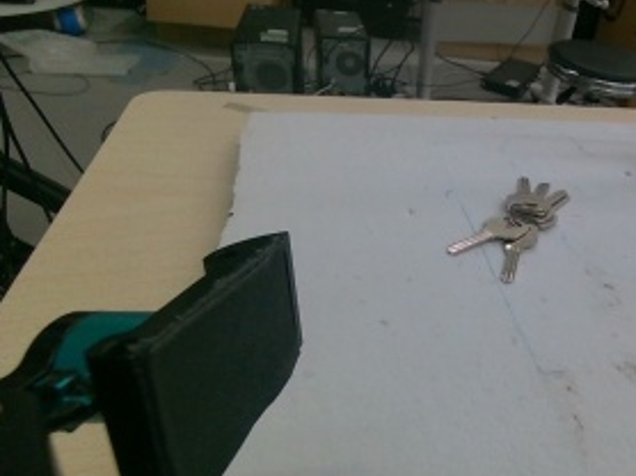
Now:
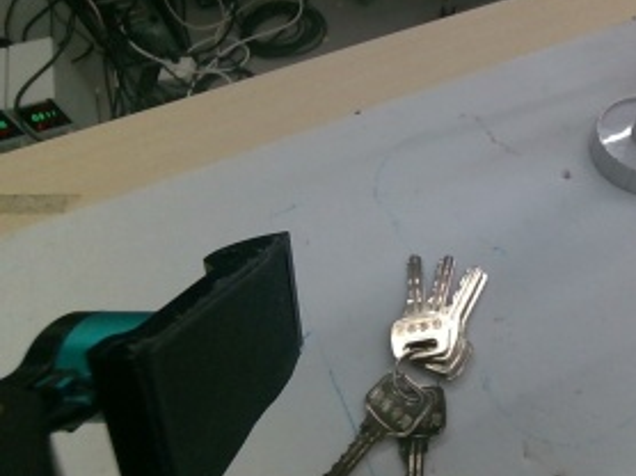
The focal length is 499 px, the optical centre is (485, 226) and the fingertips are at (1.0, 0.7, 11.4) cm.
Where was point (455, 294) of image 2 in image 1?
[549, 196]
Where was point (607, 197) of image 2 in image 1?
out of view
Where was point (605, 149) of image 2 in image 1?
out of view
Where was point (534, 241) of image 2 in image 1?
[603, 192]
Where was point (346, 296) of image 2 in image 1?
[478, 181]
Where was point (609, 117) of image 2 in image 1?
out of view
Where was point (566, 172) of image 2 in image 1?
[627, 172]
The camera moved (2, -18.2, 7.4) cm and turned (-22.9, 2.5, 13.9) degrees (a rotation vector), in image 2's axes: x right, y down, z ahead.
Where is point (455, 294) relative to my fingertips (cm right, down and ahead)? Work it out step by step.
Match in image 1: (549, 196)
Lens distortion: small
Corrected for the turn = (549, 196) rotated by (22.9, -2.5, -13.9) degrees = (497, -33)
Parallax in y = -33 - 294 = -327 px
Pixels from centre = -33 - 226 = -259 px
Depth = (focal length * move down - pixels from centre * move ahead) / parallax = (499 * (-18.2) - (-259) * 7.4) / (-327) = (-9081.8 - (-1916.6)) / (-327) = -7165.2 / (-327) = 21.9 cm
Right of the camera = (x - centre x) * depth / focal length = (455 - 485) * 21.9 / 499 = -1.3 cm
Down from the camera = (y - centre y) * depth / focal length = (294 - 226) * 21.9 / 499 = 3.0 cm
From the fingertips = (right, down, depth) - fingertips = (-1.3, 3.0, 21.9) - (1.0, 0.7, 11.4) = (-2.3, 2.3, 10.5) cm
Would the fingertips close on that exact spot? no
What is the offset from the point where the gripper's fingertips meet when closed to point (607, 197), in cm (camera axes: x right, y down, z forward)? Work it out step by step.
Match in image 1: out of view, so can't triangulate
Depth by eye ≈ 25.5 cm
Right of the camera = (x - centre x) * depth / focal length = (607 - 485) * 25.5 / 499 = 6.2 cm
Down from the camera = (y - centre y) * depth / focal length = (197 - 226) * 25.5 / 499 = -1.5 cm
From the fingertips = (right, down, depth) - fingertips = (6.2, -1.5, 25.5) - (1.0, 0.7, 11.4) = (5.2, -2.2, 14.1) cm
Would the fingertips close on that exact spot? no
